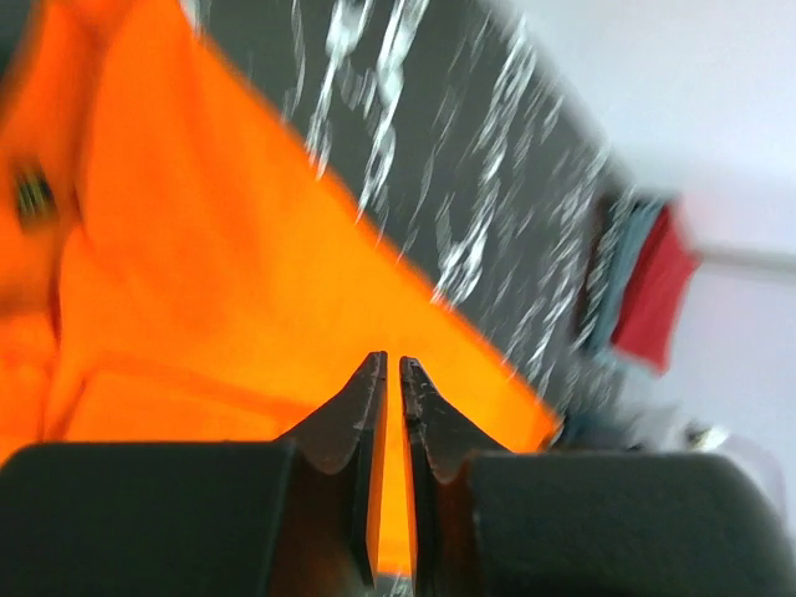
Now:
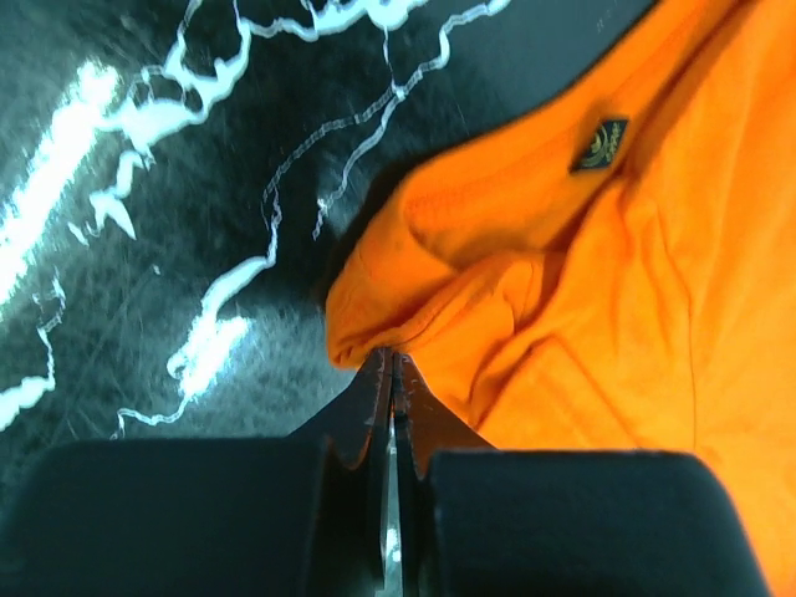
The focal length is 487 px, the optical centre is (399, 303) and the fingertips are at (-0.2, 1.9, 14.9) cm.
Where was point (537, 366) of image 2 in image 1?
[95, 394]
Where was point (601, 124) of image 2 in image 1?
[22, 182]
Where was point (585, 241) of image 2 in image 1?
[72, 283]
